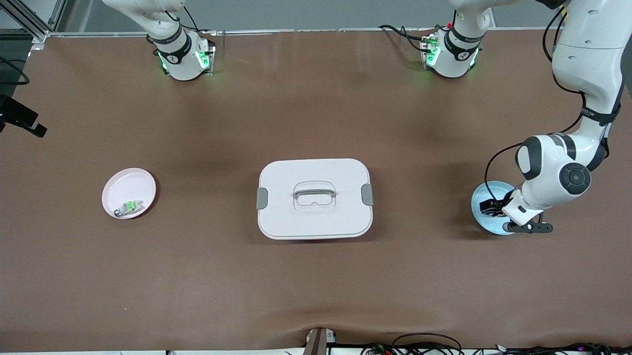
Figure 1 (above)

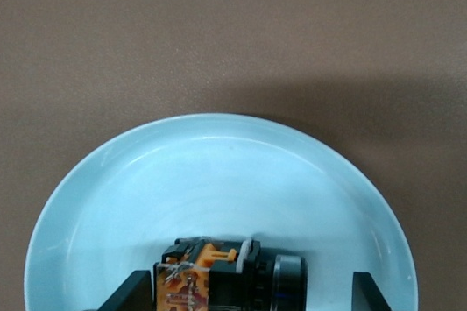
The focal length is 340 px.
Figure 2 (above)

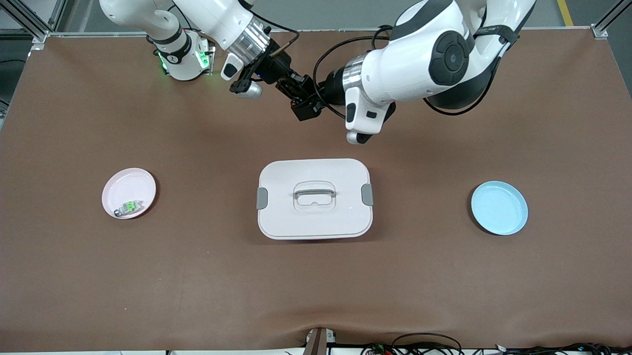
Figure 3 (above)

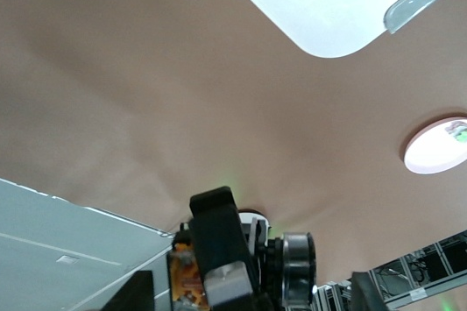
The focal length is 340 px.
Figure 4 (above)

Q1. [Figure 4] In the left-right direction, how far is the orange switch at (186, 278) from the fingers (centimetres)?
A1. left 7

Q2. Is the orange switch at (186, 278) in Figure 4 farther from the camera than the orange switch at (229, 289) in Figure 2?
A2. Yes

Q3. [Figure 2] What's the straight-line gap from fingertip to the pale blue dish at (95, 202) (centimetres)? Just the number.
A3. 9

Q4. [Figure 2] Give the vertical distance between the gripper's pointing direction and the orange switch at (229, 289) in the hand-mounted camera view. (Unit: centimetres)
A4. up 1

